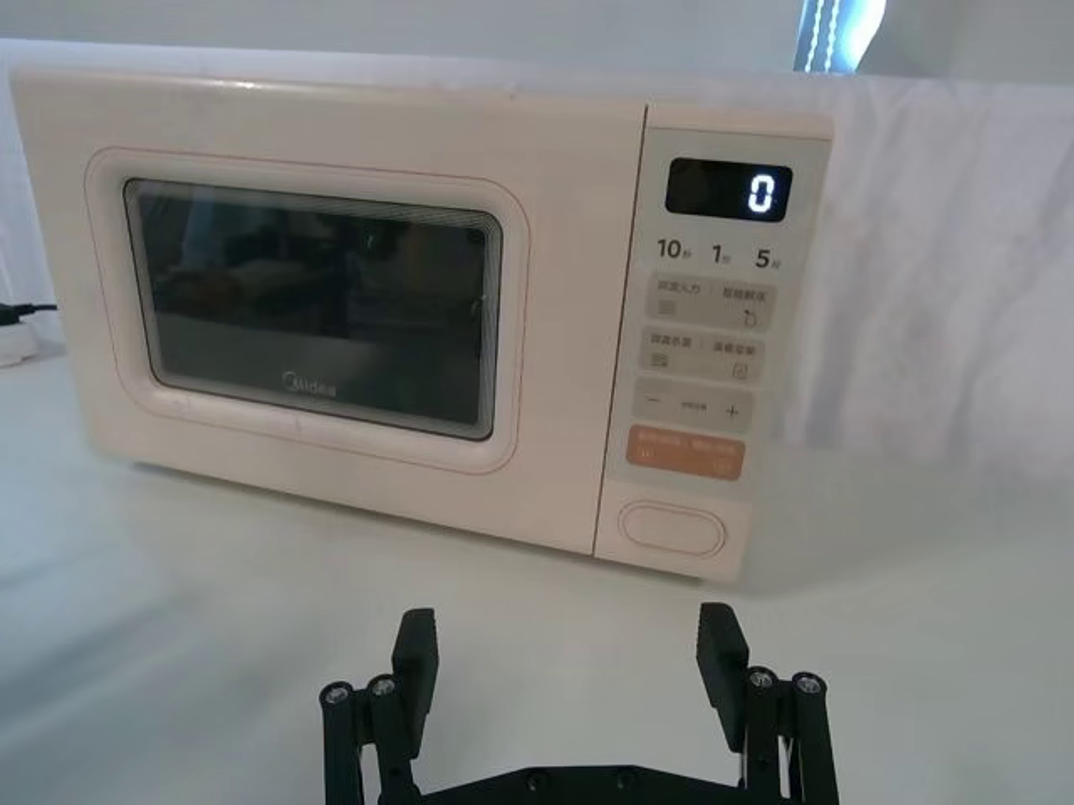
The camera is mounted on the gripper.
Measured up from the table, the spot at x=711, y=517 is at 5.5 centimeters.
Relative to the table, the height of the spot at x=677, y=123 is 24.4 centimeters.
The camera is 24.0 centimeters above the table.
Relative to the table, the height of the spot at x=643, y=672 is 0.0 centimeters.
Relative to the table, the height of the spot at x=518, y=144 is 22.9 centimeters.
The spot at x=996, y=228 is 18.9 centimeters above the table.
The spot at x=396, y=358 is 11.1 centimeters above the table.
